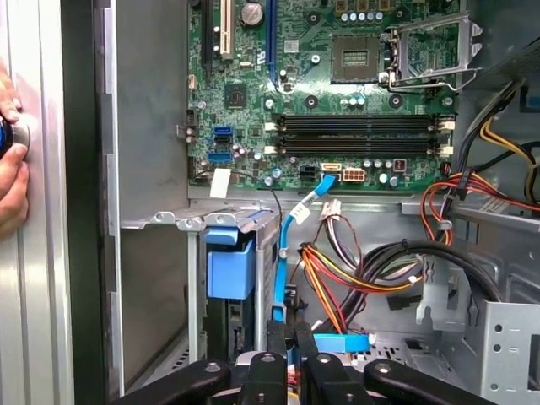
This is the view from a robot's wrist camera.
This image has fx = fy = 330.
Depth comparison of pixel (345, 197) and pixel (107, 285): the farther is pixel (345, 197).
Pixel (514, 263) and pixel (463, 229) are seven centimetres apart.
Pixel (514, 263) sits twenty centimetres from the camera.
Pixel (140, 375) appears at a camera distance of twenty-four centimetres.
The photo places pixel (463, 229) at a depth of twenty-seven centimetres.
